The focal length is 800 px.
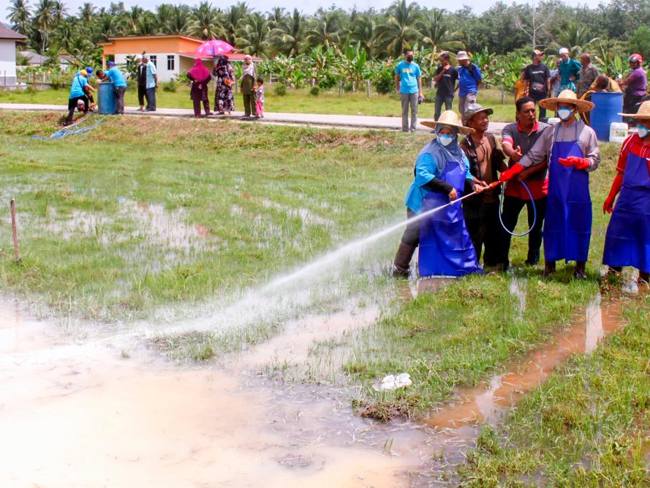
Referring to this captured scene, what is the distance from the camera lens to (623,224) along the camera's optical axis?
25.7ft

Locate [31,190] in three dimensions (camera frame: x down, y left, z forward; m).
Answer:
(-0.88, 4.85, 13.21)

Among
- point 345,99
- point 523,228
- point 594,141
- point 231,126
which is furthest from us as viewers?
point 345,99

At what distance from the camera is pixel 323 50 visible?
62.6 meters

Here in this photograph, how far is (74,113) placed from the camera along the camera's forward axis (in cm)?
2364

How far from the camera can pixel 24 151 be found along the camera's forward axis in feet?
62.0

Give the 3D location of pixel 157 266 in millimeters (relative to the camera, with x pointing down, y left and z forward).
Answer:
(246, 1816, 8699)

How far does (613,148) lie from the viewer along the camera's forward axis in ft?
48.1

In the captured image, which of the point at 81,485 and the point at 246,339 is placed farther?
the point at 246,339

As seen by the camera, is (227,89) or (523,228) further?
(227,89)

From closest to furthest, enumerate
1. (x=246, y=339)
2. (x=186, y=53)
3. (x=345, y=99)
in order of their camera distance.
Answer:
(x=246, y=339)
(x=345, y=99)
(x=186, y=53)

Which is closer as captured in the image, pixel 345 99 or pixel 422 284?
pixel 422 284

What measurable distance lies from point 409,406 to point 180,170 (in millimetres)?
11266

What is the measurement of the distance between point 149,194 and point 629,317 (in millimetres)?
8085

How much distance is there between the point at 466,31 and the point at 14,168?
188 ft

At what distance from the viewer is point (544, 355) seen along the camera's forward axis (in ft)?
20.7

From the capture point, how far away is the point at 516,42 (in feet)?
218

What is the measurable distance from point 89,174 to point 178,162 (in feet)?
7.79

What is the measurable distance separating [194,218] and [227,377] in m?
5.63

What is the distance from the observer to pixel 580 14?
237ft

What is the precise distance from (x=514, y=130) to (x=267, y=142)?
1090 centimetres

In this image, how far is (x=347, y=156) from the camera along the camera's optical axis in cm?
1693

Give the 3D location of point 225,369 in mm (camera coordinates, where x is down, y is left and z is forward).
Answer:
(937, 745, 6016)
